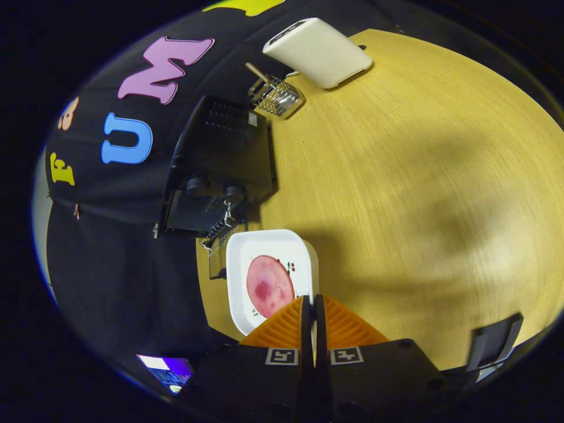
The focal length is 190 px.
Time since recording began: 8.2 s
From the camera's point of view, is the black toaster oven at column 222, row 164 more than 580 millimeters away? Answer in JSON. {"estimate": false}
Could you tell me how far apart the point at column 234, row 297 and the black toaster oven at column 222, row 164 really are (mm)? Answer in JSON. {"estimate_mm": 222}
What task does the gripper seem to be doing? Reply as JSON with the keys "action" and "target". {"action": "reaching to pick up or place", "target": "round pinkish item in the white container"}
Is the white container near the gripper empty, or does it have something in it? It has something in it: a round, pinkish item.
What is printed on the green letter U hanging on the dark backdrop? The letter U is blue, not green, and no printing is visible on it.
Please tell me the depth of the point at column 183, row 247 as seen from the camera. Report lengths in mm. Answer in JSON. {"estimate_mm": 1016}
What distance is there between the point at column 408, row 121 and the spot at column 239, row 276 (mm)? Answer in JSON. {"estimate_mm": 308}
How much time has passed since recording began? 8.2 seconds
